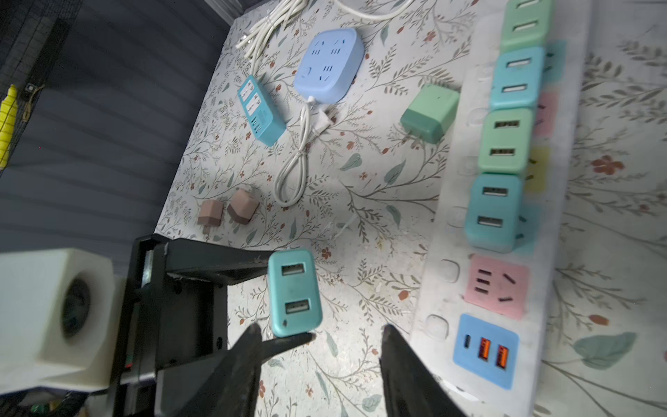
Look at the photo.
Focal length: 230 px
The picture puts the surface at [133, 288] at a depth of 5 inches.
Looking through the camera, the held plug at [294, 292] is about 5 inches away.
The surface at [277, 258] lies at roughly 5 inches from the camera.
